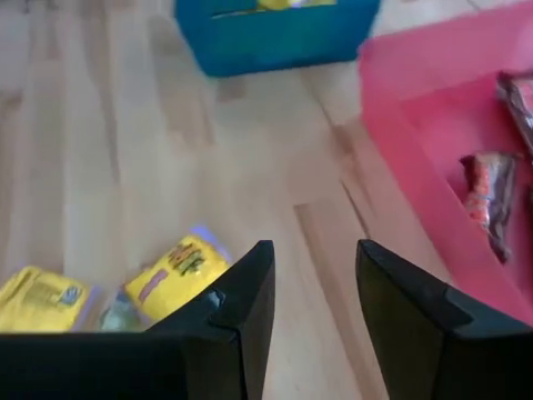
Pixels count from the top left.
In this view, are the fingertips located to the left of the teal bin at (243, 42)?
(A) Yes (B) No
(B) No
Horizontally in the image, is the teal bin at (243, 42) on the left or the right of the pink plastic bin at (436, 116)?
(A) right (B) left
(B) left
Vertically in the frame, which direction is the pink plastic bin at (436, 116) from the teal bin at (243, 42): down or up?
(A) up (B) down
(B) down
